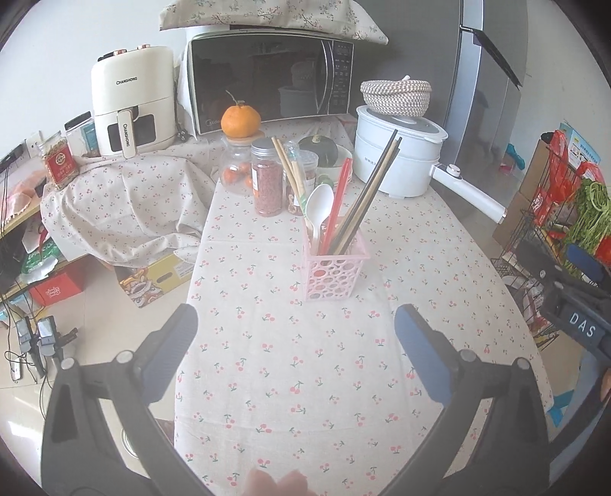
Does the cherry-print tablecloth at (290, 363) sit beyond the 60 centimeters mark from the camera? No.
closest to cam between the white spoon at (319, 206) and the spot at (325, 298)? white spoon at (319, 206)
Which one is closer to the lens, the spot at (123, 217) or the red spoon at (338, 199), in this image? red spoon at (338, 199)
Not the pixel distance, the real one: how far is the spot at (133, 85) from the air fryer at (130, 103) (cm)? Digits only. 4.7
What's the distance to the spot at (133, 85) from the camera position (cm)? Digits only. 35.3
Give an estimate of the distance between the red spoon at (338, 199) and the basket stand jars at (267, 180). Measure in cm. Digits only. 17.3
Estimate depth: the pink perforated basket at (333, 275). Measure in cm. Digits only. 29.1
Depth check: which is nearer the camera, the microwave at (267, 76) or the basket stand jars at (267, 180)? basket stand jars
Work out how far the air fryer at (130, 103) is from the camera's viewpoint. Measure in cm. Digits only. 37.7
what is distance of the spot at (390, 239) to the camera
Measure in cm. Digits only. 43.1
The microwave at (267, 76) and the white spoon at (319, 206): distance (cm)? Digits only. 41.4
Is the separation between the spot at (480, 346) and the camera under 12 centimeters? No.
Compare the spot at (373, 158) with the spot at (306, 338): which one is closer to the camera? spot at (306, 338)
